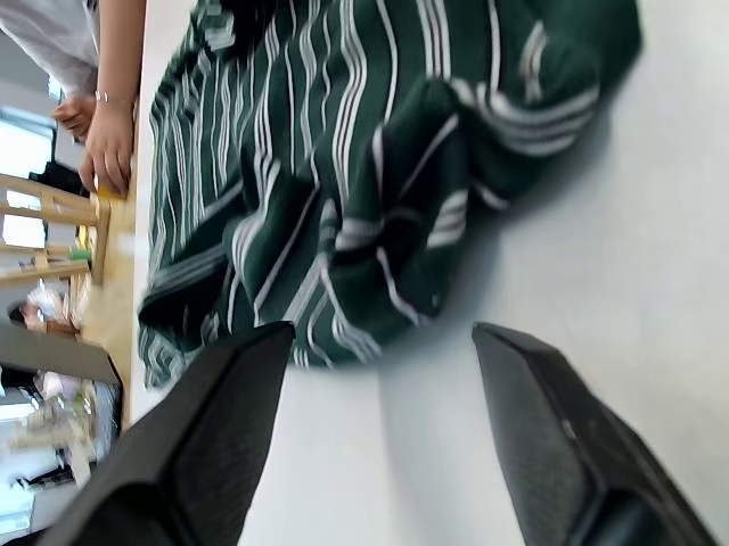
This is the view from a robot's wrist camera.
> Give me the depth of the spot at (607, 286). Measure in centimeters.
8.2 centimeters
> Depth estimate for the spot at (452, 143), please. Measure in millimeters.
88 millimeters
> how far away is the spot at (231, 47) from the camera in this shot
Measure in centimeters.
22.8 centimeters
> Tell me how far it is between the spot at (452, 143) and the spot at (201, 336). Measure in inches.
6.8 inches
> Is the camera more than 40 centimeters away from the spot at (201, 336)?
no
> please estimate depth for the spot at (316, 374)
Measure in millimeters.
146 millimeters
